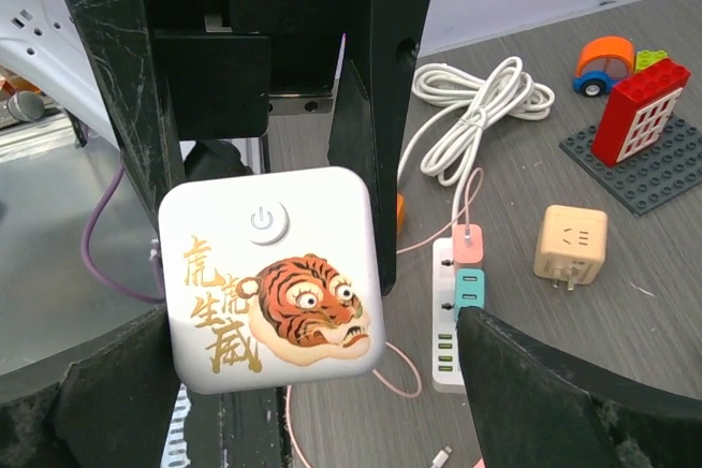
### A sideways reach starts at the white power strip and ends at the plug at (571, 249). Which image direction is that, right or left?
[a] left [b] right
b

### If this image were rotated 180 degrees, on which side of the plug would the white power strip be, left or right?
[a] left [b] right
b

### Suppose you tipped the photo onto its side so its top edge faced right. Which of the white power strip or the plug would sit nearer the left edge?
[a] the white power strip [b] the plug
a

